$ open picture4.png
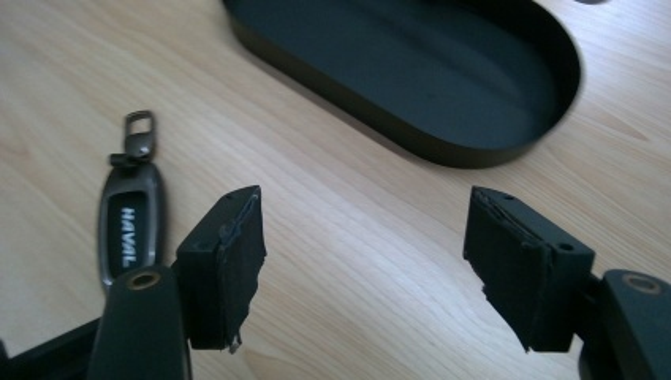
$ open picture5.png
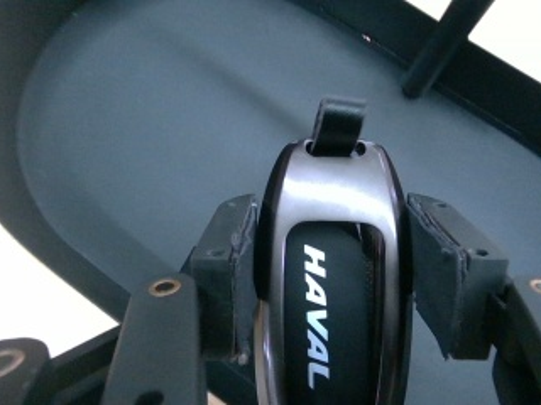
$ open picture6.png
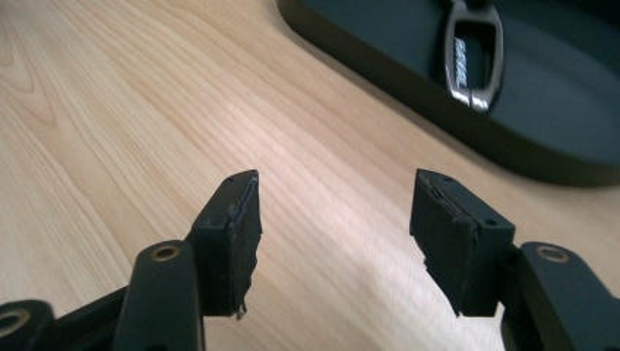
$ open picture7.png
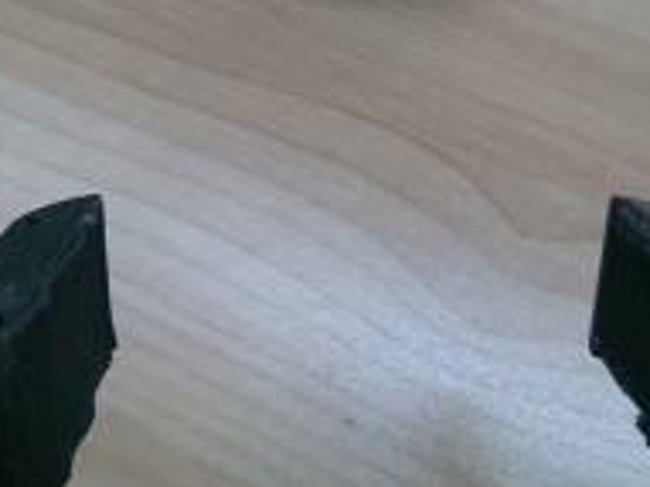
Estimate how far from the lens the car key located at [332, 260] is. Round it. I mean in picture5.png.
Somewhere near 3 inches.
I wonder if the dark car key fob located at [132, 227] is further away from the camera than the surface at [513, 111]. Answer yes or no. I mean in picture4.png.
no
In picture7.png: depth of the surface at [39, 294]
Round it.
Its depth is about 3 inches.
